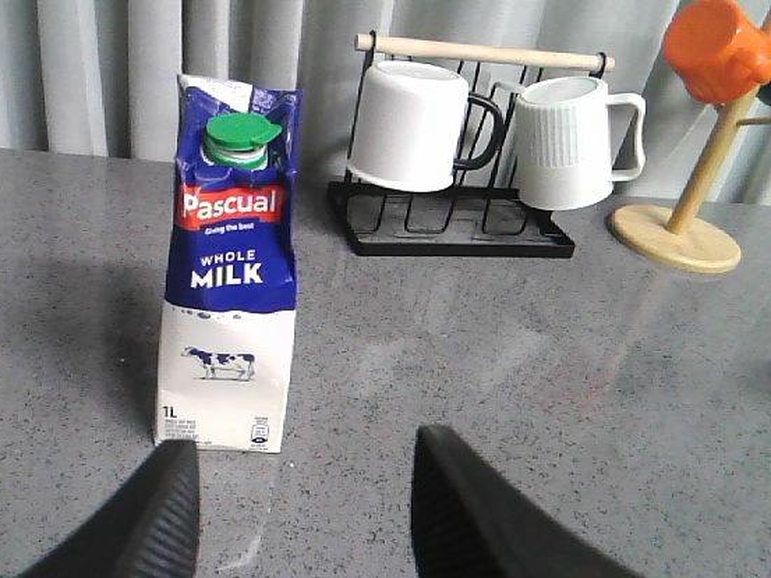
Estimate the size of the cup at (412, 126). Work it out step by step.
Physical size ~ 12.4 cm
Opposite edges: (358, 116), (500, 144)
Size in the image = sqrt((500 - 358)**2 + (144 - 116)**2) = 145 px
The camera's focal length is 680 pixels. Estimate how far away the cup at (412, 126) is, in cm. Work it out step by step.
Depth = focal length * physical size / size in the image = 680 * 12.4 / 145 = 58.2 cm
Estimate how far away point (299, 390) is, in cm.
46.1
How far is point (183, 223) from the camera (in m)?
0.312
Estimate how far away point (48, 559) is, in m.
0.080
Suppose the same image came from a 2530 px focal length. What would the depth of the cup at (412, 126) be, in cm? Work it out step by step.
Depth = focal length * physical size / size in the image = 2530 * 12.4 / 145 = 216.4 cm
